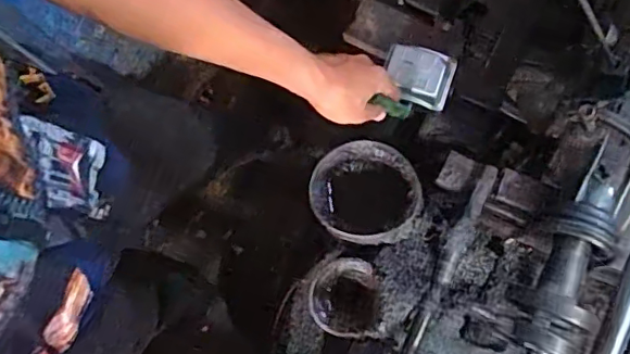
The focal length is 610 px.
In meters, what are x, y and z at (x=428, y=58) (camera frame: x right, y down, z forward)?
(0.138, -0.144, 0.720)

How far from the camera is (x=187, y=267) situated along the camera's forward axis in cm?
135.7

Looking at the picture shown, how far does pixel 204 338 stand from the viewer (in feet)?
4.259

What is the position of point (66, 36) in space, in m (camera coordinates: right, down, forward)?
(-0.372, -0.212, 0.929)

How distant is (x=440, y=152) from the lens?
29.31 inches

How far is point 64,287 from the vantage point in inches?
20.84

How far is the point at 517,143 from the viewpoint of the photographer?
702 millimetres

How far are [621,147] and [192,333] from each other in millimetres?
985

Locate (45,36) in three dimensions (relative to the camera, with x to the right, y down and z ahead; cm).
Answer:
(-38.4, -20.2, 88.5)

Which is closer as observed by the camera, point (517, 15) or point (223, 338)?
point (517, 15)

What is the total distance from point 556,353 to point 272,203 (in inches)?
36.17

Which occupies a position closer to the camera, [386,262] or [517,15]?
[386,262]

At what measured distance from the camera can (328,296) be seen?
2.317 feet

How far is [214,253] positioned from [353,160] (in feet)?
2.421

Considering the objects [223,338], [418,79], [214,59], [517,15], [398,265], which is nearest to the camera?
[214,59]

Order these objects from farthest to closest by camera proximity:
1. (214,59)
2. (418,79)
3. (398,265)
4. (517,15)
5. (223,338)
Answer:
(223,338) → (517,15) → (418,79) → (398,265) → (214,59)

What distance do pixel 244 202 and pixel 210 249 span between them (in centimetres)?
12.9

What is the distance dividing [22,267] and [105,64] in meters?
0.699

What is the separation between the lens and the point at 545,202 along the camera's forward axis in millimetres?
615

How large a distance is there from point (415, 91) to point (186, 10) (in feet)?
1.135

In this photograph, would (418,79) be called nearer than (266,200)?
Yes

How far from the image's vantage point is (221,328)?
130.2 cm

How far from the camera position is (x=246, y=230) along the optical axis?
4.561 ft
